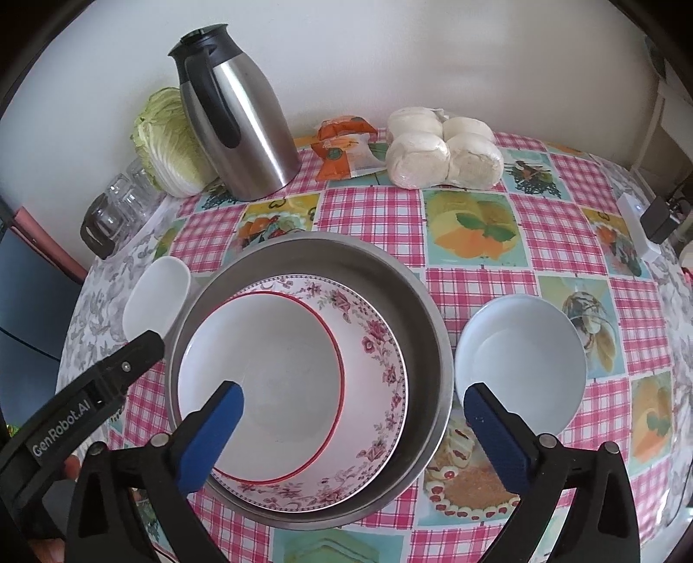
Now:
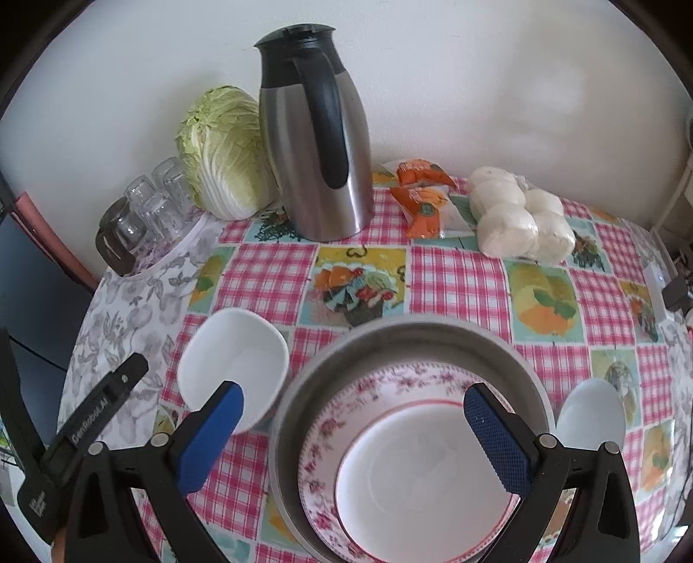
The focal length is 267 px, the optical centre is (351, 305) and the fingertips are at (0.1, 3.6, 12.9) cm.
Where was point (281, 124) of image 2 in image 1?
[198, 108]
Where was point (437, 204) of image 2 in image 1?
[346, 147]
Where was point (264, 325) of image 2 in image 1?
[182, 267]
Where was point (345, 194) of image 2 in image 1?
[263, 156]
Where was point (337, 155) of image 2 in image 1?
[225, 122]
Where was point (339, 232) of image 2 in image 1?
[266, 190]
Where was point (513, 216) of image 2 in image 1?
[415, 140]
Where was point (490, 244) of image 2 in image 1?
[397, 172]
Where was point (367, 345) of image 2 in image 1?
[255, 271]
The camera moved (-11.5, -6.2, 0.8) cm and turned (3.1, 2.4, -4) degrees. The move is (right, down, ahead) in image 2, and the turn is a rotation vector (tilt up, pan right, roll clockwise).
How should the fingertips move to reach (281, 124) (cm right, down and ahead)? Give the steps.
Match in image 1: (198, 108)
Lens distortion: too large to triangulate
Estimated depth ≈ 21.8 cm
Right of the camera ≈ -7.1 cm
Down from the camera ≈ -18.4 cm
Offset = (right, down, depth) - fingertips = (-7.1, -18.4, 21.8) - (0.1, 3.6, 12.9) = (-7.2, -22.0, 8.9) cm
Would the fingertips close on that exact spot? no
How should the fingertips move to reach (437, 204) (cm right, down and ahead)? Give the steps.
Match in image 1: (346, 147)
Lens distortion: too large to triangulate
Estimated depth ≈ 30.9 cm
Right of the camera ≈ 10.9 cm
Down from the camera ≈ -12.9 cm
Offset = (right, down, depth) - fingertips = (10.9, -12.9, 30.9) - (0.1, 3.6, 12.9) = (10.8, -16.5, 18.0) cm
Would the fingertips close on that exact spot? no
